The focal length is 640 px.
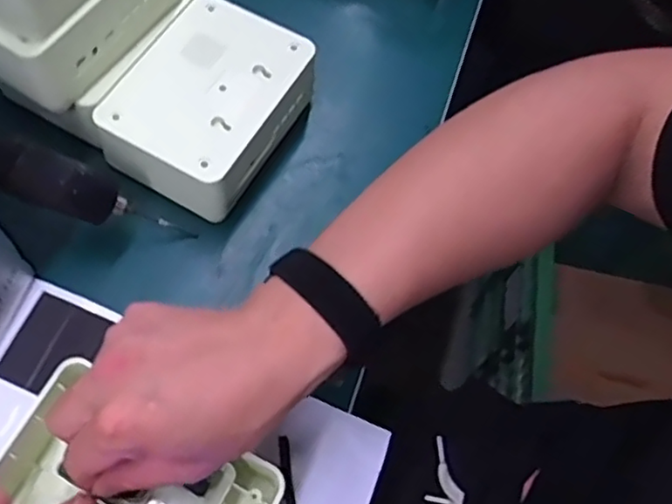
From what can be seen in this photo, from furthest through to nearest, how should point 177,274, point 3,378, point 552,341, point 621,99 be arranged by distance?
point 552,341, point 177,274, point 3,378, point 621,99

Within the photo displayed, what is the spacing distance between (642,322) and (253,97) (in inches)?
37.08

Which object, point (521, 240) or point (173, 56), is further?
point (173, 56)

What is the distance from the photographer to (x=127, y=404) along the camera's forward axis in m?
0.282

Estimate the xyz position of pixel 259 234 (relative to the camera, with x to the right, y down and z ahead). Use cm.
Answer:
(-5.5, -1.2, 45.0)

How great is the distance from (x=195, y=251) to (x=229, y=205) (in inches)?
1.58

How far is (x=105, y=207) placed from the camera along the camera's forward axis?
1.304ft

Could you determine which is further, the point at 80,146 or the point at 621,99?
the point at 80,146

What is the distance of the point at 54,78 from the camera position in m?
0.380

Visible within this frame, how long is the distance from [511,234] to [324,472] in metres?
0.179

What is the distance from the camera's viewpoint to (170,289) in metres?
0.426

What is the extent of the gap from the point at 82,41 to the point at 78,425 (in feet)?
0.781

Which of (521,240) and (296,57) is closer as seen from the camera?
(521,240)

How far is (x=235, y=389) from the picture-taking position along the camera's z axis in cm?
29.3

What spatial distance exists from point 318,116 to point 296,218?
0.093 meters

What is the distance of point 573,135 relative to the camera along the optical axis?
0.321 metres

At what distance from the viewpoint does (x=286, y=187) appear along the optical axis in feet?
1.535

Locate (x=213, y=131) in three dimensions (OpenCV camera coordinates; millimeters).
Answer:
(-82, -80, 418)

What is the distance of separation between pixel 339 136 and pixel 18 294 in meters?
0.256

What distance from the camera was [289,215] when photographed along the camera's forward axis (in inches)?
18.03

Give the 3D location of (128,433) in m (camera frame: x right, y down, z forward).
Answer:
(-0.092, 0.081, 0.280)

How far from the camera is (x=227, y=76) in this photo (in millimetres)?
436

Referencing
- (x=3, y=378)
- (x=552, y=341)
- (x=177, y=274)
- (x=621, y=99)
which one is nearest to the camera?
(x=621, y=99)
